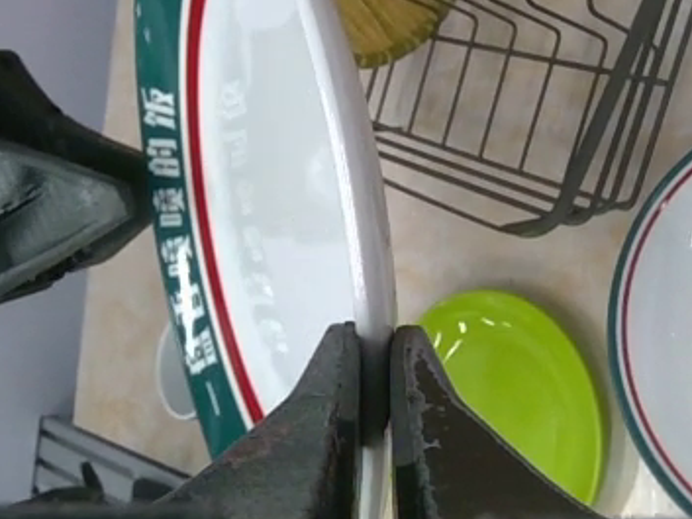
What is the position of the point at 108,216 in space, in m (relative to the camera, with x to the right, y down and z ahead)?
(-0.079, -0.015, 0.291)

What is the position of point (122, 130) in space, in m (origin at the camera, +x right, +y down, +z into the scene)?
(-0.217, -0.127, 0.840)

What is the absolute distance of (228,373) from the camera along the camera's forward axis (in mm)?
277

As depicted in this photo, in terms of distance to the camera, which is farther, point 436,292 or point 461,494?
point 436,292

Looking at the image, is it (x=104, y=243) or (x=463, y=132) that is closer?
(x=104, y=243)

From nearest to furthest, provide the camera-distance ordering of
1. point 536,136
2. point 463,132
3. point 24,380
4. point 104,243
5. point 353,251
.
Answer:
1. point 353,251
2. point 104,243
3. point 536,136
4. point 463,132
5. point 24,380

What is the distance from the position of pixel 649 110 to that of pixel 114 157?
262 mm

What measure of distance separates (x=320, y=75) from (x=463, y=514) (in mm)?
81

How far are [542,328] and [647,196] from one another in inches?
3.59

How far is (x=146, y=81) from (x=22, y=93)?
81 millimetres

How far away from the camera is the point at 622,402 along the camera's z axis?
39.8cm

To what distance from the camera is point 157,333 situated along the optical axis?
0.758 metres

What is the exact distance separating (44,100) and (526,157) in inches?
10.13

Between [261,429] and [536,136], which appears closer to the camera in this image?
[261,429]

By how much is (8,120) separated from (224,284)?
12.6cm

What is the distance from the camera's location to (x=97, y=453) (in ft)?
2.664

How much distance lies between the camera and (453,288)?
509mm

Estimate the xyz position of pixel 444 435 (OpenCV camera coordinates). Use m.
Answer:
(0.011, 0.019, 0.093)

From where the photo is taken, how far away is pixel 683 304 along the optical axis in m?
0.399

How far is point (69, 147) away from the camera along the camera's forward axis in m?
0.331

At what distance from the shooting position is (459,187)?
51.0cm

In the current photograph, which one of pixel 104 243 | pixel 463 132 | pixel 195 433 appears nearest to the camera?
pixel 104 243

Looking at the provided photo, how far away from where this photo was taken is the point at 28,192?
299mm
